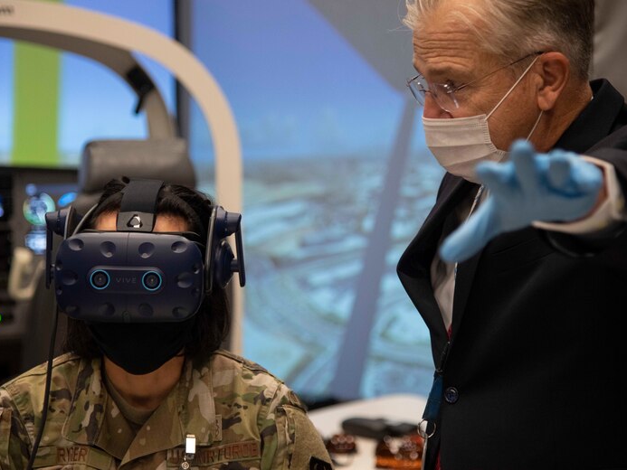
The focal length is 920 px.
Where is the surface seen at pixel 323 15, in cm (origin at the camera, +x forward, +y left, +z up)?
(536, -6, 127)

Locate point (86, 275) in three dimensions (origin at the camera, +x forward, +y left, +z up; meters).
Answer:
(1.50, 0.37, -0.07)

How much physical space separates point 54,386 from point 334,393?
3809 millimetres

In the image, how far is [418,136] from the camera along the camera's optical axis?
4980mm

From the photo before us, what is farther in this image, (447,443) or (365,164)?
(365,164)

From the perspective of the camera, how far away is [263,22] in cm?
581

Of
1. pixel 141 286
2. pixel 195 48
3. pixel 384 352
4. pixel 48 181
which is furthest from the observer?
pixel 195 48

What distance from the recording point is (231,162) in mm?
3153

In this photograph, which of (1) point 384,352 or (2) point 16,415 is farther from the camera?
(1) point 384,352

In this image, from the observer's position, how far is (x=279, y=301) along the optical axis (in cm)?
581

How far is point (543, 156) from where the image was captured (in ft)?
3.17

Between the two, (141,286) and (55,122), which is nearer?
(141,286)

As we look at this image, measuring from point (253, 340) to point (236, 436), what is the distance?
4221mm

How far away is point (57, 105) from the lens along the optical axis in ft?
19.6

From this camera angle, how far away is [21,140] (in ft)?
19.2

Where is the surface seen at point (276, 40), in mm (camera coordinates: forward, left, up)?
(5719, 230, 1207)

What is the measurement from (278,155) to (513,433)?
442 cm

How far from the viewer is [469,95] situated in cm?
153

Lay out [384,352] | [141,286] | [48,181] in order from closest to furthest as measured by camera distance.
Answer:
[141,286] < [48,181] < [384,352]

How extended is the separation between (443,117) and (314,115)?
398 centimetres

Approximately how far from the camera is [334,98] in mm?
5394

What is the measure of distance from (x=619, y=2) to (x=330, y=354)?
12.0ft

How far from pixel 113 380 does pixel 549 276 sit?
85cm
